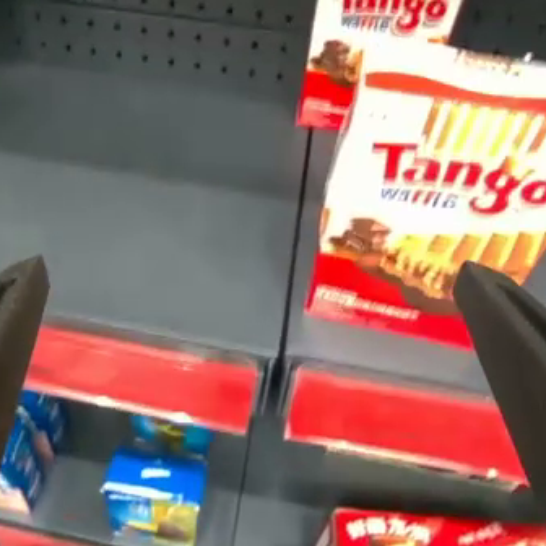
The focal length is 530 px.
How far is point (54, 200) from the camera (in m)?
0.368
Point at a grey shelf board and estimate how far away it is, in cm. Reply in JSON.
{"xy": [116, 173], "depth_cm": 39.5}
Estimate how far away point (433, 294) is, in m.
0.284
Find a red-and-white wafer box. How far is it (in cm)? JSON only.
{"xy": [481, 137], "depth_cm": 21.7}
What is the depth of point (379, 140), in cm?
22.7
